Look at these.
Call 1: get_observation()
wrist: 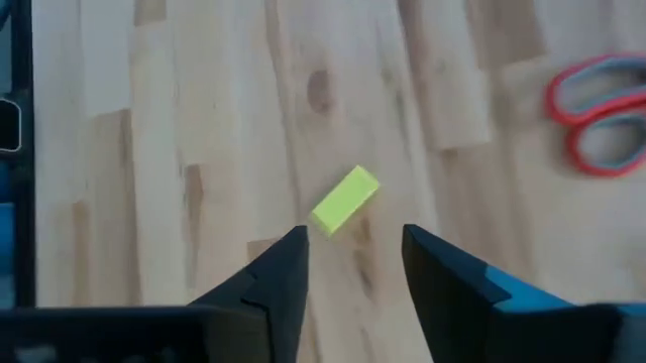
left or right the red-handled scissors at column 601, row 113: Right.
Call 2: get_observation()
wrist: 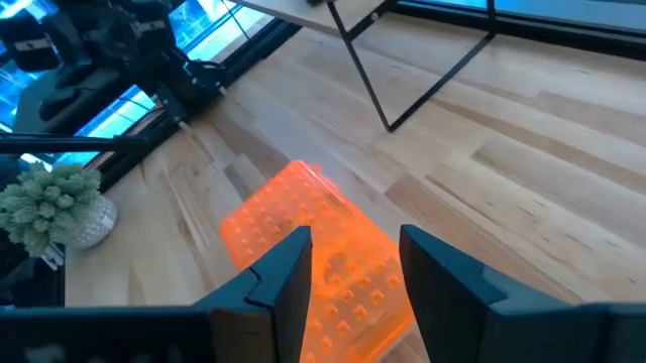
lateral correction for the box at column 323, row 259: 1.7 centimetres to the left.
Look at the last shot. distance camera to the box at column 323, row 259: 28.2 centimetres.
